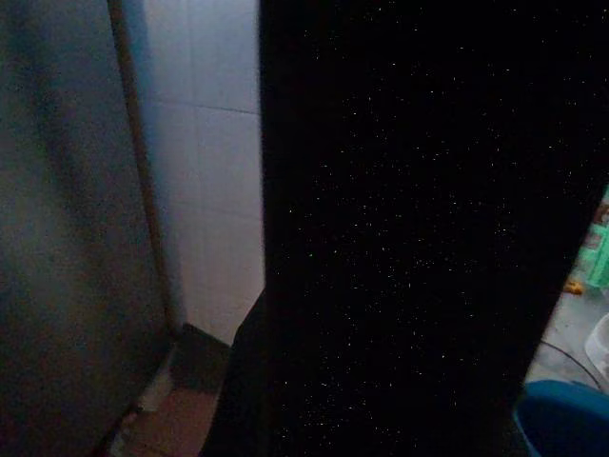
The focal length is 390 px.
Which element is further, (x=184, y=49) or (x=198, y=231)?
(x=198, y=231)

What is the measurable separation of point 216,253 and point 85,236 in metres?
0.28

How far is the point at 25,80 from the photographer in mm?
552

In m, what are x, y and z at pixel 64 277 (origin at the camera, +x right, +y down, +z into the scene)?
(-0.421, 0.092, 0.680)

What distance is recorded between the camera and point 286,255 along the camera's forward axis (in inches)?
2.45

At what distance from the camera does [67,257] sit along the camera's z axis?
2.223 feet

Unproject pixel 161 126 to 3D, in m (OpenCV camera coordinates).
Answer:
(-0.295, -0.204, 0.800)

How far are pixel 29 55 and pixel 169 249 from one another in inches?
20.02

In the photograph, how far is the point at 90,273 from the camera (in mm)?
740

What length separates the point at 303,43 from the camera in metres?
0.05

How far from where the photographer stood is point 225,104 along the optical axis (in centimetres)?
72.6

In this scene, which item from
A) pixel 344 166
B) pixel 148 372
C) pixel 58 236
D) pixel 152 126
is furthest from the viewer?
pixel 148 372

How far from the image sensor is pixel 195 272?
0.96 metres

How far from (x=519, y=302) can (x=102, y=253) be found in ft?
2.66

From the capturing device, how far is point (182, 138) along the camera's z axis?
79.8 centimetres

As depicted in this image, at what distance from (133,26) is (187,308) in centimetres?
67.0

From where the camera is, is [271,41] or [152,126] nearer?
[271,41]

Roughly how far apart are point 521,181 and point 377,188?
2.6 cm

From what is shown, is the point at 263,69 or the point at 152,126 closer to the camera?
the point at 263,69

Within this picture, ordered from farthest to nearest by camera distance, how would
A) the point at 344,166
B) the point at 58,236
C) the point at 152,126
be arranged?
1. the point at 152,126
2. the point at 58,236
3. the point at 344,166

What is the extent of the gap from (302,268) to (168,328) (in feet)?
3.54

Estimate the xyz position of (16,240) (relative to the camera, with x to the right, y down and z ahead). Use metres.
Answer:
(-0.431, 0.023, 0.583)

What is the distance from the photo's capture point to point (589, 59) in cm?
5.3
